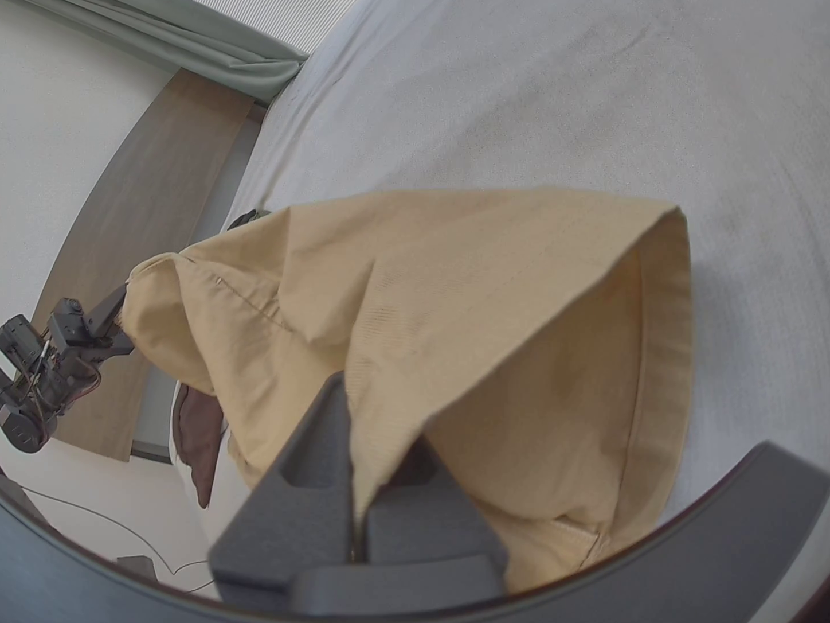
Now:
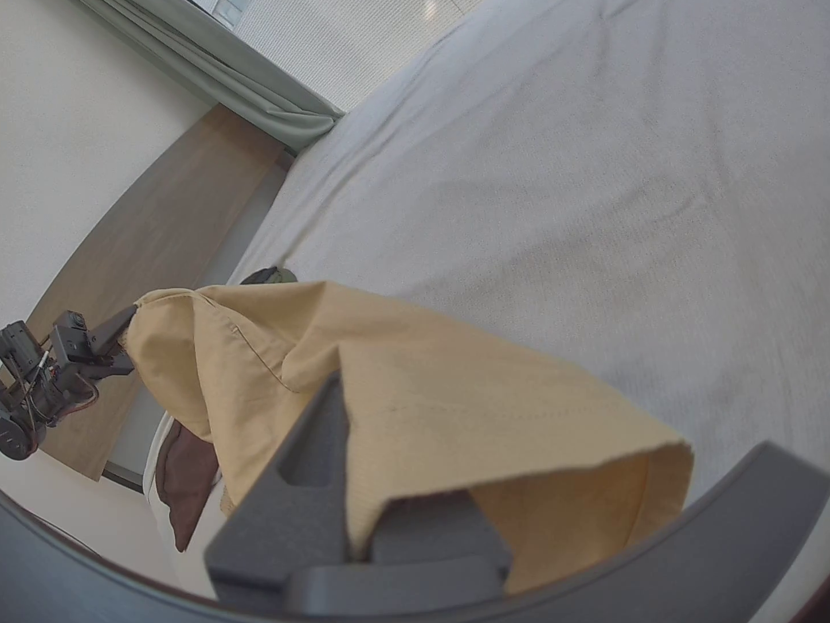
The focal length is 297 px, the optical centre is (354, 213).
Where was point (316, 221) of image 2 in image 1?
[288, 158]
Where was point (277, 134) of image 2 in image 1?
[244, 87]
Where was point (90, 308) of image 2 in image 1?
[87, 293]
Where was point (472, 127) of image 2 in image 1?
[424, 27]
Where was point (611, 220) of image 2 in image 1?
[564, 67]
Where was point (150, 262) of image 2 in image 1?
[139, 236]
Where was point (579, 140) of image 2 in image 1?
[525, 8]
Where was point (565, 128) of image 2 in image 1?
[511, 1]
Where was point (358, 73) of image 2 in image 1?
[318, 12]
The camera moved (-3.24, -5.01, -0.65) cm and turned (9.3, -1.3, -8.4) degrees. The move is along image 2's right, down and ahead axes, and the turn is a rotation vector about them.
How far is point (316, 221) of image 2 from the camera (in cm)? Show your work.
Same point in image 1: (288, 158)
Lens distortion: small
Corrected for the turn = (288, 158) rotated by (-9.3, 1.3, 8.4) degrees = (301, 198)
Shift in y = 198 - 221 = -23 px
Pixels from centre = 198 - 213 = -15 px
Depth = (focal length * move down - pixels from centre * move ahead) / shift = (297 * (-5.01) - (-15) * (-0.65)) / (-23) = (-1487.97 - 9.75) / (-23) = -1497.72 / (-23) = 65.1 cm
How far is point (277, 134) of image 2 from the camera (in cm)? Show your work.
Same point in image 1: (244, 87)
Lens distortion: too large to triangulate
Depth by eye ≈ 127.8 cm
